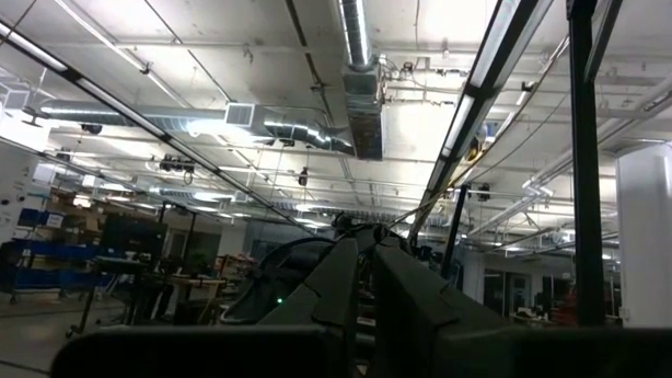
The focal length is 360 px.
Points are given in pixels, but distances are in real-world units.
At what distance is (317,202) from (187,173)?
208.9cm

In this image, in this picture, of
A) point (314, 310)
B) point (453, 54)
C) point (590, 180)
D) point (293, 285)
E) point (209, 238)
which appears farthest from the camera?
point (209, 238)

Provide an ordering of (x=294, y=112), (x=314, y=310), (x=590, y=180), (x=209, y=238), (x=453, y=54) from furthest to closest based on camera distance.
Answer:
(x=209, y=238) > (x=294, y=112) > (x=453, y=54) > (x=590, y=180) > (x=314, y=310)

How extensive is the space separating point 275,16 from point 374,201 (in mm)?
3377

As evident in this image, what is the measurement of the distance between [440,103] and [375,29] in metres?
0.980

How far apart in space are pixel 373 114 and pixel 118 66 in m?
2.658

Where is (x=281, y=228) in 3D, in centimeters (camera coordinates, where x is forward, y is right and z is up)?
(562.3, -86.0, -62.6)

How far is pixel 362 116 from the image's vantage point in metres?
3.306

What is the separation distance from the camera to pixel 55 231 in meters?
5.326

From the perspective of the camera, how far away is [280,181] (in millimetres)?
5562

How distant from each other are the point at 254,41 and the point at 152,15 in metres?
0.844

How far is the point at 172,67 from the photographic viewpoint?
11.525 ft

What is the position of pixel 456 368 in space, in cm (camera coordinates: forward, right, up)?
(5.0, 1.7, -2.6)

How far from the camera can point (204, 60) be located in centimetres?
336.0

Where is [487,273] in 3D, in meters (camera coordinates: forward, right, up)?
(5.109, 2.192, -1.220)

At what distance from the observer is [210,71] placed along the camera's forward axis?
350.6 cm

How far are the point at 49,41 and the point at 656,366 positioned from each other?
4.568m

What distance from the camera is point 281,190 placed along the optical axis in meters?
5.568

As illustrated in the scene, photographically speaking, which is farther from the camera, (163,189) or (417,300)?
(163,189)

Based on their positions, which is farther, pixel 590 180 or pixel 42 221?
pixel 42 221

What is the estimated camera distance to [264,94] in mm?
3746

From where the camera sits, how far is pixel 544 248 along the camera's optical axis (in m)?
5.030

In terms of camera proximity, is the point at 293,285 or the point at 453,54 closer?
the point at 293,285
